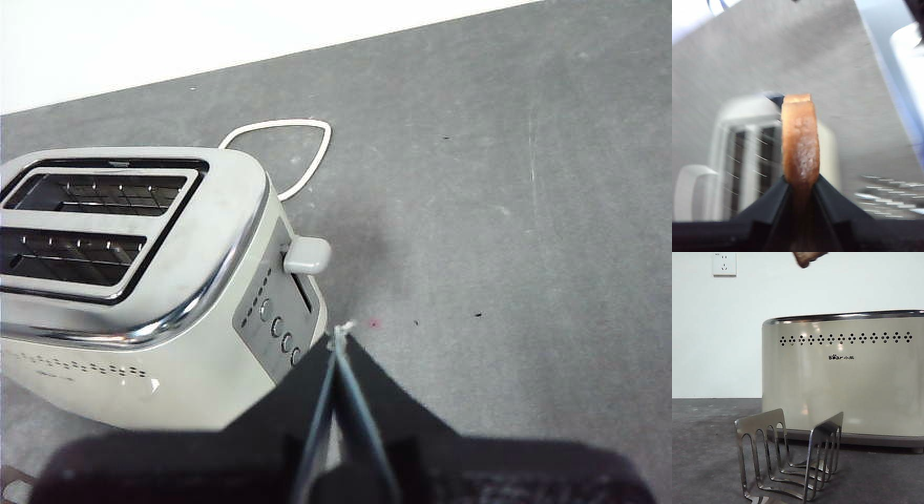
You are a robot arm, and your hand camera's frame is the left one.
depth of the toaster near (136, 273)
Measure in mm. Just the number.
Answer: 261
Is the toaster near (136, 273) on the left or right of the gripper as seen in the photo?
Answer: left
